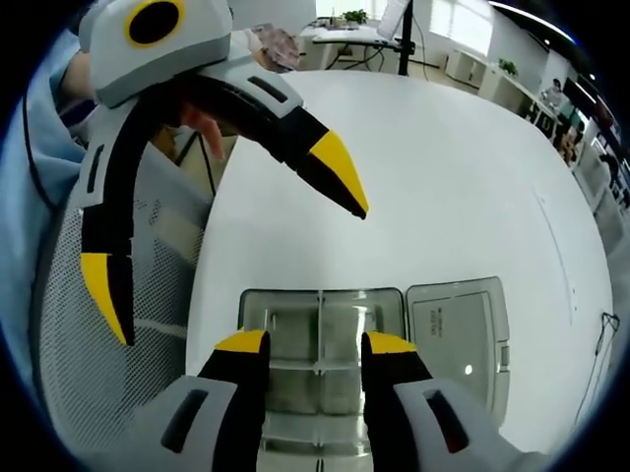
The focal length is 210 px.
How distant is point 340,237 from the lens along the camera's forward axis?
208mm

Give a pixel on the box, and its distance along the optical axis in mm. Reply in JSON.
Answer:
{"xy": [286, 320], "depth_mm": 172}

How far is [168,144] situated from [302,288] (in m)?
1.851

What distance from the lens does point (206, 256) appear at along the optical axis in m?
0.208

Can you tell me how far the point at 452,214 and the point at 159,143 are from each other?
1.794 m

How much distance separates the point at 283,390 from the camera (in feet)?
0.467

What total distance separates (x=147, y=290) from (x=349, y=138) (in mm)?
338

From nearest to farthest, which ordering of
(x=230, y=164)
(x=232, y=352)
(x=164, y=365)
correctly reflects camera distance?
(x=232, y=352) → (x=164, y=365) → (x=230, y=164)

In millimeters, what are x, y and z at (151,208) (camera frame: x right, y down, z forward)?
(-182, -35, 176)

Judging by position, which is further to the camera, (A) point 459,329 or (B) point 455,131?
(B) point 455,131

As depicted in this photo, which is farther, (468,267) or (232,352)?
(468,267)

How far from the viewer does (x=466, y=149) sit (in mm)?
273

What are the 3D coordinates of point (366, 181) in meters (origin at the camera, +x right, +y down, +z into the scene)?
(0.062, -0.072, 0.241)

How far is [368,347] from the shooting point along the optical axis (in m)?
0.087

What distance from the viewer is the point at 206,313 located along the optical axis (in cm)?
17.8

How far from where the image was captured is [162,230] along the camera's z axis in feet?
0.626

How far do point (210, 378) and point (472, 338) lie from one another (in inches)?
7.47

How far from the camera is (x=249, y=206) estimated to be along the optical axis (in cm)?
23.4
